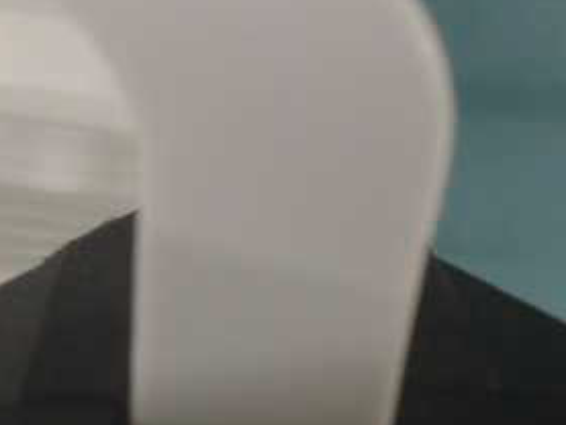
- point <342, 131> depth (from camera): 0.080 metres.
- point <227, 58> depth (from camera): 0.078 metres.
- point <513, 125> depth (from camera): 0.595 metres.
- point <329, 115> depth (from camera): 0.080 metres.
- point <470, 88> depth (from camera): 0.586 metres.
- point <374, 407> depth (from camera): 0.090 metres.
